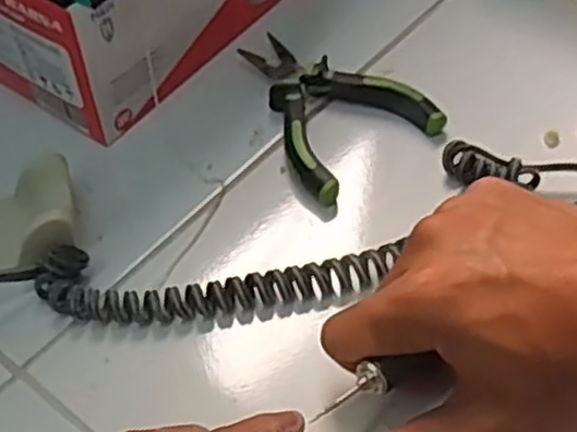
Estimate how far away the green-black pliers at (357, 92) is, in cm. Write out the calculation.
Edges: (237, 52), (337, 200)
True size across the line of sight ≈ 9.6 cm
Size in the image = √((337 - 237)² + (200 - 52)²) = 179 px
Focal length ≈ 800 px
Depth = focal length · true size / size in the image = 800 · 9.6 / 179 = 42.9 cm
